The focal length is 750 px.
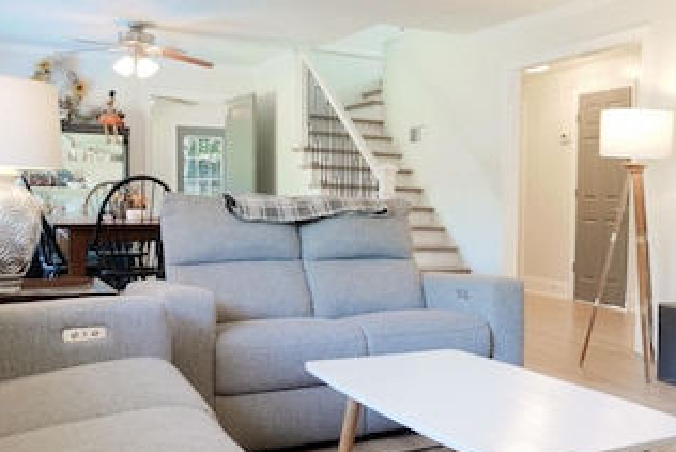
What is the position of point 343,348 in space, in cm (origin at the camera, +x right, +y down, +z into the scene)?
(3, 46, 284)

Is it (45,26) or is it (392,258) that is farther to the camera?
(45,26)

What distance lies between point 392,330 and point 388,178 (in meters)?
3.68

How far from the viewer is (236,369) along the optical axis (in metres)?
2.69

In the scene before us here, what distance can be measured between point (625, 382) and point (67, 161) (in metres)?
6.49

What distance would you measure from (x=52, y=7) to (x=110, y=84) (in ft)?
7.53

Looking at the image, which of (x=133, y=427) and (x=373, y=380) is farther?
(x=373, y=380)

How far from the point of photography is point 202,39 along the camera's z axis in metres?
7.26

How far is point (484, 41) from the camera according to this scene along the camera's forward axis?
6135 mm

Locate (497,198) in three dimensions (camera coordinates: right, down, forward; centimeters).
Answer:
(130, -23, 597)

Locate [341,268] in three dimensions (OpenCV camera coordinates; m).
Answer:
(0.03, 0.19, 3.36)

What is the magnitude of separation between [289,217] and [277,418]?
99 centimetres

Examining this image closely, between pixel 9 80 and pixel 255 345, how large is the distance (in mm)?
1168

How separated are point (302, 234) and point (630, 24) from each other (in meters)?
2.66

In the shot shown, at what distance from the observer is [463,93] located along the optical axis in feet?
21.3

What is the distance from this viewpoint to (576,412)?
167 centimetres

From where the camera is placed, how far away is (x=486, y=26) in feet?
19.5

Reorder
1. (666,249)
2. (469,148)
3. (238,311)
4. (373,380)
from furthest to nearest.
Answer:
(469,148), (666,249), (238,311), (373,380)

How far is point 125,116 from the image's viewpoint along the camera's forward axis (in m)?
8.54

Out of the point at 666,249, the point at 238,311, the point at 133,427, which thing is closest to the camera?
the point at 133,427

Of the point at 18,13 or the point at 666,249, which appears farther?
the point at 18,13

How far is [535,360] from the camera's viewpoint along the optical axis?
425 cm

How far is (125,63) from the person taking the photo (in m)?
6.52
